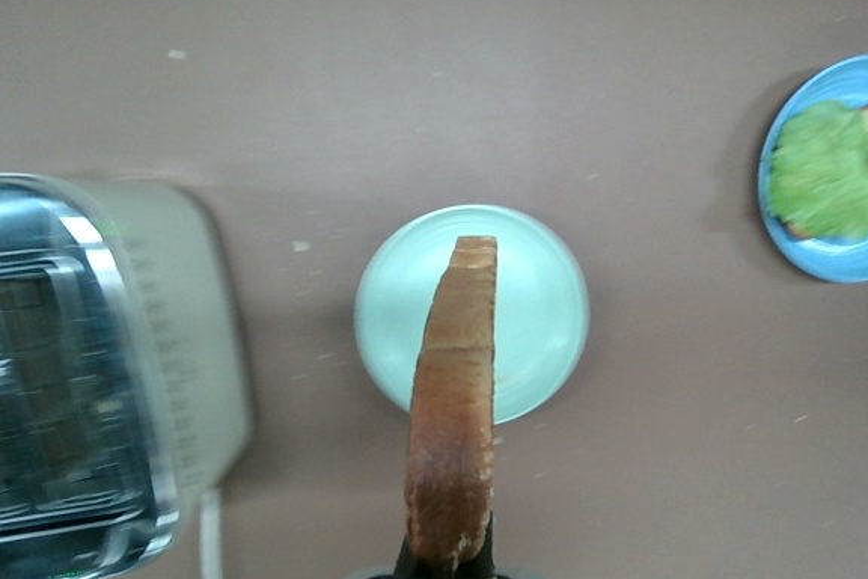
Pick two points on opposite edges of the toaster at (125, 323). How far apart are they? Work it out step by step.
Real size ≈ 25.3 cm
Edges: (125, 181), (125, 570)
Size in pixels = 570 - 181 = 389 px
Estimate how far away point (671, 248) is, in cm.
54.2
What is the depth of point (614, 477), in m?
0.584
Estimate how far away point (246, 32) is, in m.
0.469
